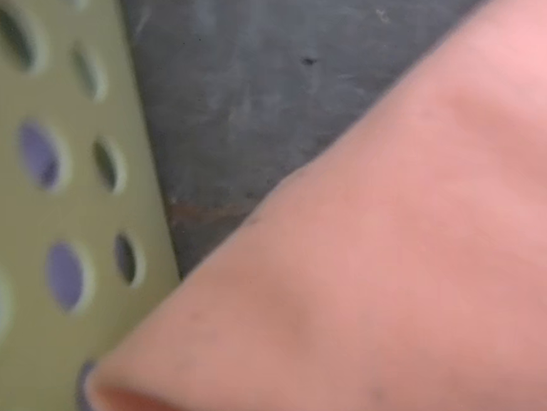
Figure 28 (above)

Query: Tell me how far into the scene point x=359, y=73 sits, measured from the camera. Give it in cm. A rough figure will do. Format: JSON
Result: {"estimate_cm": 10}
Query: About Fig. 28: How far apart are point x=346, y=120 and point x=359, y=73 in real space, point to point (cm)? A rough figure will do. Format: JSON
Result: {"estimate_cm": 1}
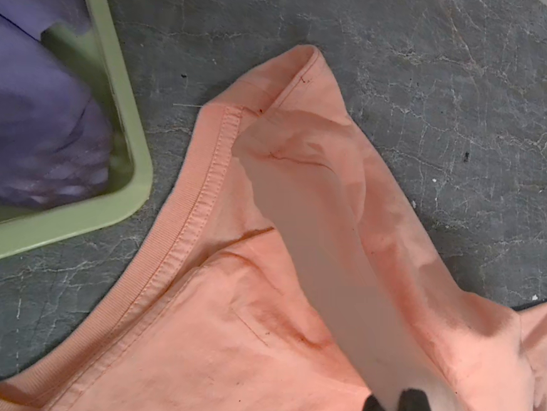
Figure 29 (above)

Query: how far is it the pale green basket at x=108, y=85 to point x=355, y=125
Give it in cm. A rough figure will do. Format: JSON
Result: {"estimate_cm": 15}
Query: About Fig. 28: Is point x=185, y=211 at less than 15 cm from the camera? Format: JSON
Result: {"estimate": true}
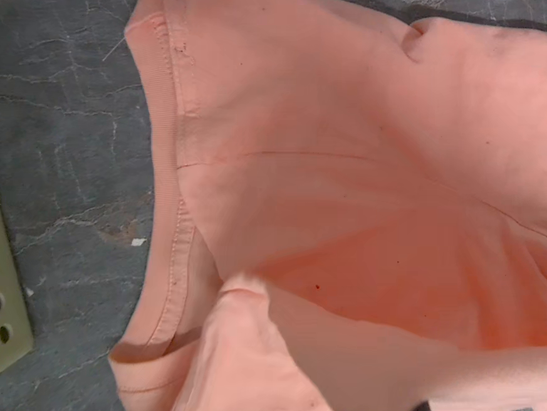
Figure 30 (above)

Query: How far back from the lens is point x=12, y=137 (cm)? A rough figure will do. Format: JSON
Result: {"estimate_cm": 27}
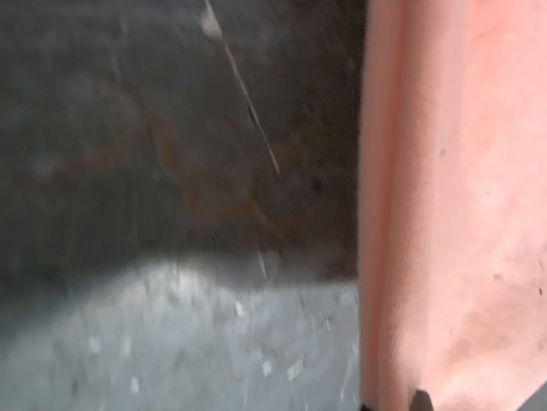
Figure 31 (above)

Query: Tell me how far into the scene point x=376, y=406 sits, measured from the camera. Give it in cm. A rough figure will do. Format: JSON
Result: {"estimate_cm": 8}
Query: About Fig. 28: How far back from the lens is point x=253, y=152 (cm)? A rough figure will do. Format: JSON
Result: {"estimate_cm": 10}
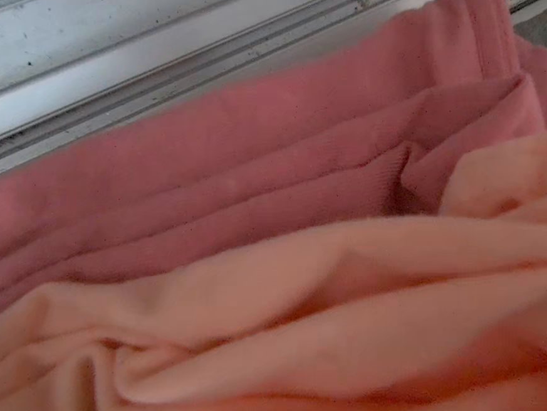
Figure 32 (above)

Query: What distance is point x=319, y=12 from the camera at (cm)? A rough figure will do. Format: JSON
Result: {"estimate_cm": 14}
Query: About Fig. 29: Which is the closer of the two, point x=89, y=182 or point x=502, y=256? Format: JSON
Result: {"estimate": "point x=89, y=182"}
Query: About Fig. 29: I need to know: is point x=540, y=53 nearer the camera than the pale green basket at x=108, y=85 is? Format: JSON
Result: {"estimate": false}
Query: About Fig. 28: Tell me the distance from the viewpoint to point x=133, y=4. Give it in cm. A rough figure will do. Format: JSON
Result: {"estimate_cm": 10}
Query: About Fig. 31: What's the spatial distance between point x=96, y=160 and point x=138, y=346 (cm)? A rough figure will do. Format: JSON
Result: {"estimate_cm": 4}
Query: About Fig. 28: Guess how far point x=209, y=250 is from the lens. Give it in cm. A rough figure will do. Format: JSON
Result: {"estimate_cm": 10}
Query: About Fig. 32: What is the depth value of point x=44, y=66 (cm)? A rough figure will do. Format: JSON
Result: {"estimate_cm": 13}
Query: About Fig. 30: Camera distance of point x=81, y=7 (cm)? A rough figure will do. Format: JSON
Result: {"estimate_cm": 27}
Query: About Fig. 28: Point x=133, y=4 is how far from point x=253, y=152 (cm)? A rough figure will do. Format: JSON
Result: {"estimate_cm": 4}
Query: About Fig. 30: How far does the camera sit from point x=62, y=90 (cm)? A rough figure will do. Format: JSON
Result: {"estimate_cm": 27}
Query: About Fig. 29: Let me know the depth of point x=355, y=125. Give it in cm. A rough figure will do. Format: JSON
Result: {"estimate_cm": 29}
